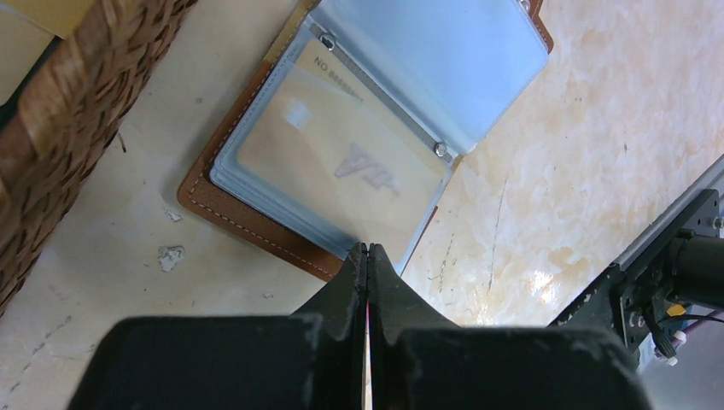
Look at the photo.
Give the gold card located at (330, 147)'s coordinates in the camera frame, in centimetres, with axes x right, y down, z forward.
Answer: (-1.4, -2.2, 14.0)
